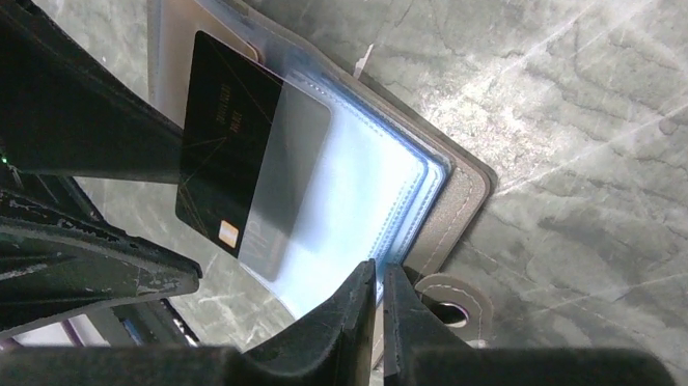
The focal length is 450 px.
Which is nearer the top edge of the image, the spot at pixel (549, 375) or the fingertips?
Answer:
The fingertips are closer to the top edge than the spot at pixel (549, 375).
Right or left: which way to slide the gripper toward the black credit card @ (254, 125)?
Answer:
Aligning the TCP with the black credit card @ (254, 125) requires a shift to the left.
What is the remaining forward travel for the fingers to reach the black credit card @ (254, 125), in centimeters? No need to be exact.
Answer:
The black credit card @ (254, 125) lies ahead of the gripper tips, along the gripper axis, by 4 centimeters.
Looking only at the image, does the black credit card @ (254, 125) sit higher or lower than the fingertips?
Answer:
In the image, the black credit card @ (254, 125) appears higher than the fingertips.
